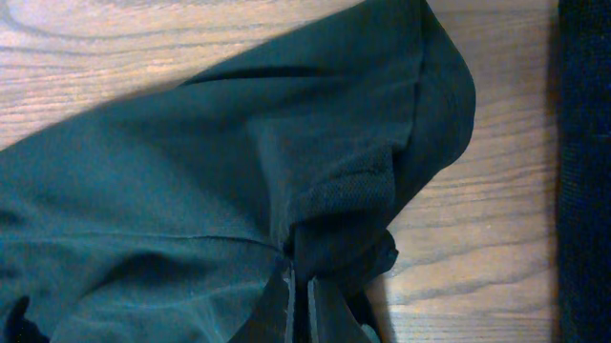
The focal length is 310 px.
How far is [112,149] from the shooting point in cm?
24.2

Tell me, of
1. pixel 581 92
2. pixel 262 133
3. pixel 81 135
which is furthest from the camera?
pixel 81 135

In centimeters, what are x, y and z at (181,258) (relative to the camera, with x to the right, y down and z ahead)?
(-9.3, 6.9, 23.8)

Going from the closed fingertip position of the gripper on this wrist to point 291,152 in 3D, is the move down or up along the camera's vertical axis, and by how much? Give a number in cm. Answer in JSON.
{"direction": "up", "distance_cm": 4.7}

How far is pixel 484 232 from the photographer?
20.0 centimetres

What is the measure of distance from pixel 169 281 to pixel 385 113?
204 mm

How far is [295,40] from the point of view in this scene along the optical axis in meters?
0.211

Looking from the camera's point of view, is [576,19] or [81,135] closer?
[576,19]

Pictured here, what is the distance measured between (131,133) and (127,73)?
47mm

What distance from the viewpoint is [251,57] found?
21.9cm

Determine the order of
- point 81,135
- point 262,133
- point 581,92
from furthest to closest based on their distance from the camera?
1. point 81,135
2. point 262,133
3. point 581,92

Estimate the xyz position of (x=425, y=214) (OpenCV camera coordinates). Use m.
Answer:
(0.082, 0.030, 0.206)

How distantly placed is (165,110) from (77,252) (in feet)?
0.472

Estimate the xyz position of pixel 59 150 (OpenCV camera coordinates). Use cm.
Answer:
(-20.1, -1.6, 25.3)

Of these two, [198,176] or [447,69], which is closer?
[447,69]

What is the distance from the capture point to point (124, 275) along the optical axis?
0.813ft

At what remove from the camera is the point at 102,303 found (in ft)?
0.827

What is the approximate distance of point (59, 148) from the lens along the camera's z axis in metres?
0.253

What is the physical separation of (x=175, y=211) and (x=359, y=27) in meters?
0.185

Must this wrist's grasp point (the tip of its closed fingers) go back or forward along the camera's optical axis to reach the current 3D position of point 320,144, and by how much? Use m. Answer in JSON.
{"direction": "forward", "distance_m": 0.118}

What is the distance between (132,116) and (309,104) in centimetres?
13.9

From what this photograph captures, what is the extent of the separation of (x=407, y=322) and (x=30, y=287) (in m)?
0.313

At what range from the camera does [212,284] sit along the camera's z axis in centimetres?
23.2

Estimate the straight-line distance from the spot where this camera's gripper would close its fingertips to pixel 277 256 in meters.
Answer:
0.132

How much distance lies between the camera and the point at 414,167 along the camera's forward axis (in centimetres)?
19.8

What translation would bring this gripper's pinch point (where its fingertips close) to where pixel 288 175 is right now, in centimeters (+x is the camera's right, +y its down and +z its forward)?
(-0.9, -3.1, 12.1)
